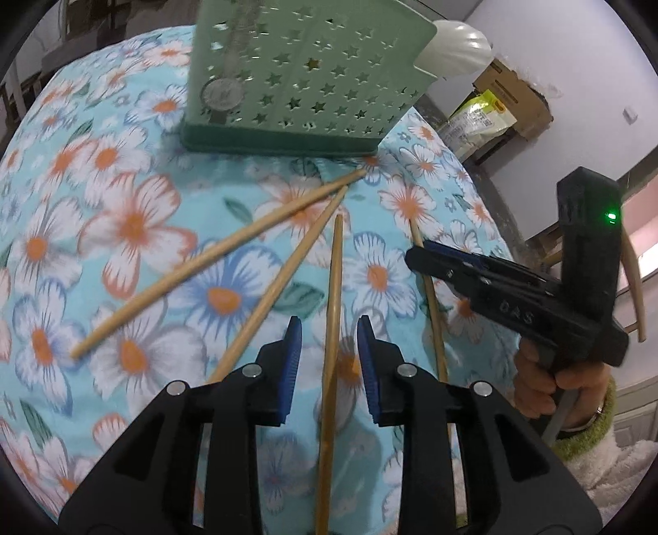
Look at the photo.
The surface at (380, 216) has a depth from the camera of 7.6 in.
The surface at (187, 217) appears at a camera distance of 5.0 in.
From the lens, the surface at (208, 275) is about 4.8 in away.
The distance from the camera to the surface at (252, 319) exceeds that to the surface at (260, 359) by 1.4 in.
